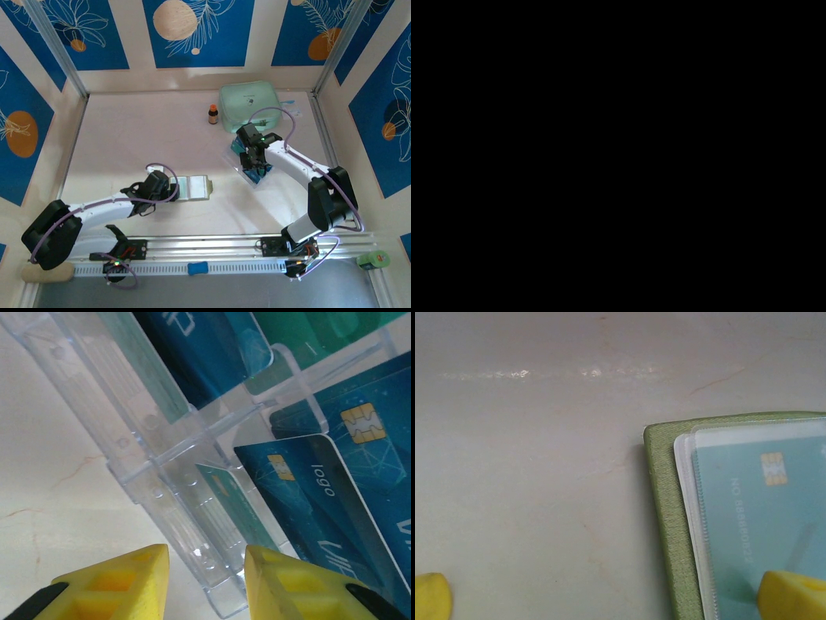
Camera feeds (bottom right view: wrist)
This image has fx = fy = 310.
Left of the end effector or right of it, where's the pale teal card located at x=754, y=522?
From what I can see, right.
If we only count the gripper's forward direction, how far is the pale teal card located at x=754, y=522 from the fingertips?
0.6 in from the fingertips.
